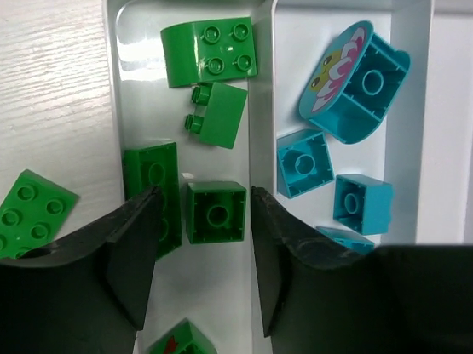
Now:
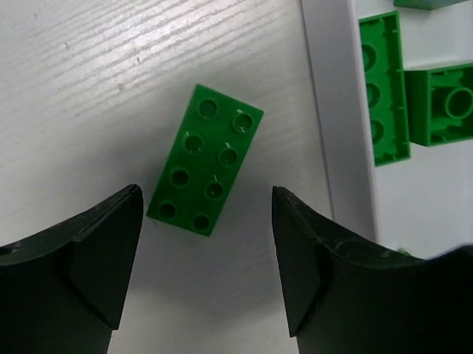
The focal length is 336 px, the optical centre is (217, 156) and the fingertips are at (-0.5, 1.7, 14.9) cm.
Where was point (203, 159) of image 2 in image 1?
[17, 230]
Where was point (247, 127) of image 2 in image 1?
[59, 210]
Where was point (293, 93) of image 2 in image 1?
[108, 185]
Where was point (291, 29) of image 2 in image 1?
[111, 139]
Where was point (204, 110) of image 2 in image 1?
[24, 192]
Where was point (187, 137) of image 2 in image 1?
[6, 212]
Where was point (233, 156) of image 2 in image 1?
[44, 230]
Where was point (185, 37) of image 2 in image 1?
[21, 133]
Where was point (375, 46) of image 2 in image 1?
[163, 165]
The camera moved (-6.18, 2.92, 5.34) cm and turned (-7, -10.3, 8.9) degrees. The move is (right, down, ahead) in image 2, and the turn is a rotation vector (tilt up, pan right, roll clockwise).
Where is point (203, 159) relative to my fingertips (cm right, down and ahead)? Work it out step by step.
Match in image 1: (17, 230)
Lens distortion: small
Corrected for the turn = (17, 230) rotated by (7, 10.3, -8.9) degrees = (104, 206)
Shift in x = 104 - 203 = -99 px
Pixels from centre = 104 - 217 = -113 px
Depth = (focal length * move right - pixels from centre * move ahead) / shift = (336 * (-6.18) - (-113) * 5.34) / (-99) = (-2076.48 - (-603.42)) / (-99) = -1473.06 / (-99) = 14.9 cm
Right of the camera = (x - centre x) * depth / focal length = (203 - 217) * 14.9 / 336 = -0.6 cm
Down from the camera = (y - centre y) * depth / focal length = (159 - 156) * 14.9 / 336 = 0.1 cm
Offset = (right, down, depth) - fingertips = (-0.6, 0.1, 14.9) - (-0.5, 1.7, 14.9) = (-0.1, -1.6, 0.0) cm
Between the fingers? maybe
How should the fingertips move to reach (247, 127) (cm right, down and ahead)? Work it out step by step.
Match in image 1: (59, 210)
Lens distortion: small
Corrected for the turn = (59, 210) rotated by (7, 10.3, -8.9) degrees = (135, 184)
Shift in x = 135 - 247 = -112 px
Pixels from centre = 135 - 217 = -82 px
Depth = (focal length * move right - pixels from centre * move ahead) / shift = (336 * (-6.18) - (-82) * 5.34) / (-112) = (-2076.48 - (-437.88)) / (-112) = -1638.6 / (-112) = 14.6 cm
Right of the camera = (x - centre x) * depth / focal length = (247 - 217) * 14.6 / 336 = 1.3 cm
Down from the camera = (y - centre y) * depth / focal length = (127 - 156) * 14.6 / 336 = -1.3 cm
Offset = (right, down, depth) - fingertips = (1.3, -1.3, 14.6) - (-0.5, 1.7, 14.9) = (1.8, -3.0, -0.3) cm
Between the fingers? no
